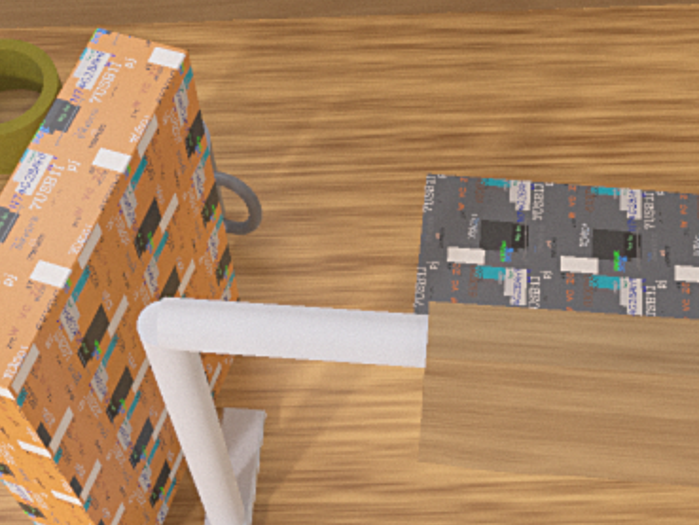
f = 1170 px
shallower of the box at (78, 300) and the book at (561, 247) = The box
the point at (446, 186) range from camera = 91 cm
the point at (256, 321) range from camera = 53 cm
the point at (554, 345) z distance from camera = 52 cm
farther of the point at (148, 450) and the point at (161, 380) = The point at (148, 450)
depth of the point at (114, 491) = 67 cm
the point at (144, 391) z distance from camera = 67 cm
3D distance between the box at (78, 300) and the book at (561, 247) = 43 cm
